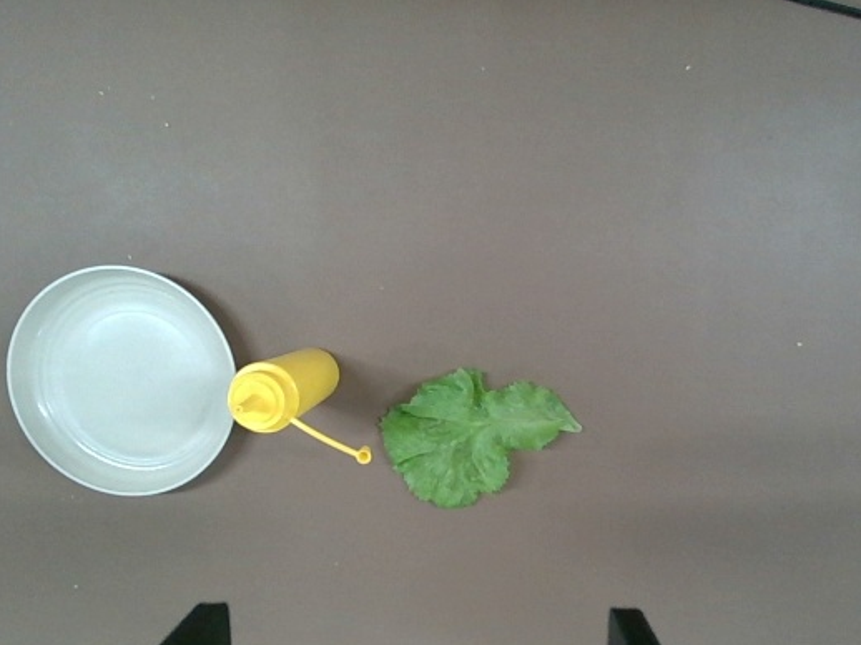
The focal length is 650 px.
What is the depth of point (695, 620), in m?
0.590
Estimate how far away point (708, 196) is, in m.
0.531
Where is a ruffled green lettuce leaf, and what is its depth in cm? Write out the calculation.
Position in the image: (467, 433)
Endpoints: (404, 480), (533, 383)
Span in the image = sqrt((533 - 404)^2 + (480 - 383)^2) = 161 px
True span ≈ 14.1 cm
Depth = focal length * true span / span in the image = 650 * 14.1 / 161 = 56.9 cm
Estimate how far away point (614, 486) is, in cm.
57.2
